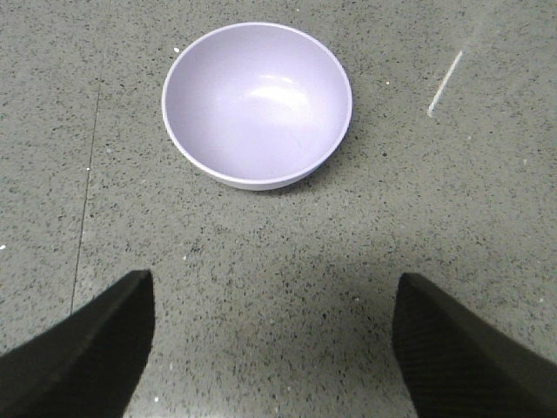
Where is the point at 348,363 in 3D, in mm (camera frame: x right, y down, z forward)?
(47, 113, 292)

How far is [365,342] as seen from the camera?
0.298 m

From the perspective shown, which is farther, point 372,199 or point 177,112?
point 372,199

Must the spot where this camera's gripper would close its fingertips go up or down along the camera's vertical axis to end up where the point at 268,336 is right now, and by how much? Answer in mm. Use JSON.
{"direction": "down", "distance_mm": 67}

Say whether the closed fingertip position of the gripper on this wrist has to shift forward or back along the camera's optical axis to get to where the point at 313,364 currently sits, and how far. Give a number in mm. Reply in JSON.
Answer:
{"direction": "forward", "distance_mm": 171}

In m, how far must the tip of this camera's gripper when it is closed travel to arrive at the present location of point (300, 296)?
0.193

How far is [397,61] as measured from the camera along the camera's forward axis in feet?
1.283

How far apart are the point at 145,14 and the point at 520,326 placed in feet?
1.319

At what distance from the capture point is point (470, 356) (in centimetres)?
8.1

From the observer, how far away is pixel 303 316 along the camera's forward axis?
303 millimetres

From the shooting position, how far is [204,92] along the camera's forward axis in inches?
13.37

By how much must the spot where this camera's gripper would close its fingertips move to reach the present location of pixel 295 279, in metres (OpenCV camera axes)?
(0.012, 0.031, 0.192)

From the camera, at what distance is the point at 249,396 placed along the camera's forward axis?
0.283 m

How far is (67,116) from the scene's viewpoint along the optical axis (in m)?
0.359

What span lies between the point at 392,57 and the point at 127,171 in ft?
0.825

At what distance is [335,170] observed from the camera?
1.136 ft

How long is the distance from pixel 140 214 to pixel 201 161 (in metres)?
0.069

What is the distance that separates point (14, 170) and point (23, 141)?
0.084ft

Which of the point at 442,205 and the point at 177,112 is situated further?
the point at 442,205

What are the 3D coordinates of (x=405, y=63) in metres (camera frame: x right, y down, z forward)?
(0.114, -0.118, 0.391)

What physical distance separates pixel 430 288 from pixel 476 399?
1.25 inches

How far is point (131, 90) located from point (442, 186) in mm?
269

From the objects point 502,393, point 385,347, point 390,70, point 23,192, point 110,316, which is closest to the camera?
point 502,393

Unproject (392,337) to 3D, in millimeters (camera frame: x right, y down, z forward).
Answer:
(32, 40, 123)

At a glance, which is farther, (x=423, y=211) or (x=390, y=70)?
(x=390, y=70)

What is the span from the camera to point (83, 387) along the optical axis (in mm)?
78

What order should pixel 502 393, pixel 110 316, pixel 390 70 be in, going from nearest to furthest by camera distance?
pixel 502 393
pixel 110 316
pixel 390 70
